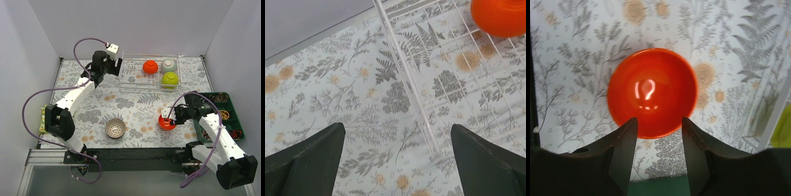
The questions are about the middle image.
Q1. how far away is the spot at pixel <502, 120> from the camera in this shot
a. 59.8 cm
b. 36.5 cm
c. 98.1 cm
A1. b. 36.5 cm

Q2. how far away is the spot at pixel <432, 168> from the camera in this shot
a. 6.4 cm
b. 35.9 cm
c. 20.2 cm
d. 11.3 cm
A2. b. 35.9 cm

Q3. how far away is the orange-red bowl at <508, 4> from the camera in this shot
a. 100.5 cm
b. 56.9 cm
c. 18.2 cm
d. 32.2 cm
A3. d. 32.2 cm

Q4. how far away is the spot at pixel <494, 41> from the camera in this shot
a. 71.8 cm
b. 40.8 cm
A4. b. 40.8 cm

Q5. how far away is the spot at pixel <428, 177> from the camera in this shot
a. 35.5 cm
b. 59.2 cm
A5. a. 35.5 cm

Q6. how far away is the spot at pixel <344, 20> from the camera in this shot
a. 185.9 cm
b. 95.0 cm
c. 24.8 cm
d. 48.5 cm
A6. d. 48.5 cm

